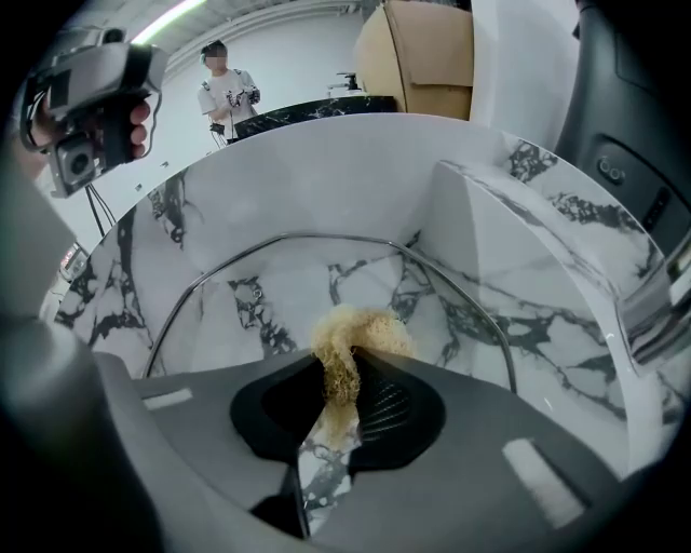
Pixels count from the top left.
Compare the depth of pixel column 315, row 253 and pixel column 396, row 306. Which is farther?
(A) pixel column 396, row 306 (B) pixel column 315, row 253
B
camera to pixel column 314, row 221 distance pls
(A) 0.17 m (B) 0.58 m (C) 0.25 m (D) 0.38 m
A
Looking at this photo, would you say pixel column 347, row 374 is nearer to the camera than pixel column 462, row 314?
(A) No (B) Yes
B
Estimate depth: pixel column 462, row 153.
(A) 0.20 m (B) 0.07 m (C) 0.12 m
C
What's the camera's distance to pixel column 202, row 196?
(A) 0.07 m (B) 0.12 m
B
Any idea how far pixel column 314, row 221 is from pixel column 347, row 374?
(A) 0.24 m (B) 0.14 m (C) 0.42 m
B
